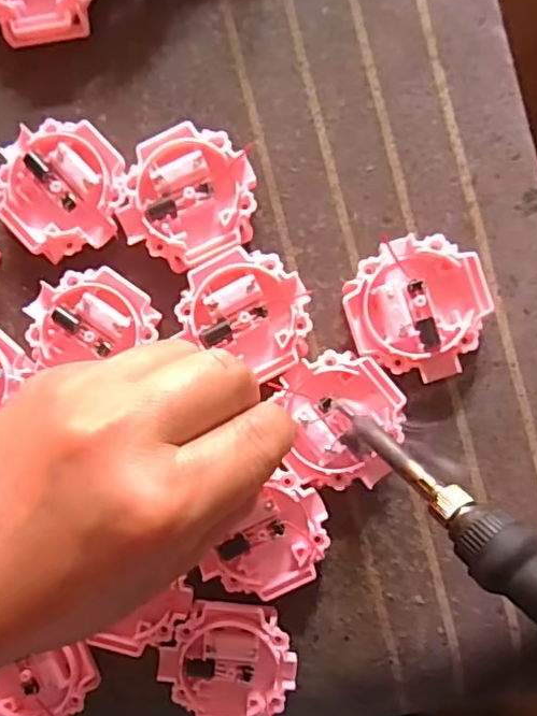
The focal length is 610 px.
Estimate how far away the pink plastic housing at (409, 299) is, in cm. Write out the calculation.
Edge pixels: (342, 309), (493, 309)
True size ≈ 6.0 cm
Size in the image = 493 - 342 = 151 px
Distance from the camera = focal length · true size / size in the image = 610 · 6.0 / 151 = 24.2 cm
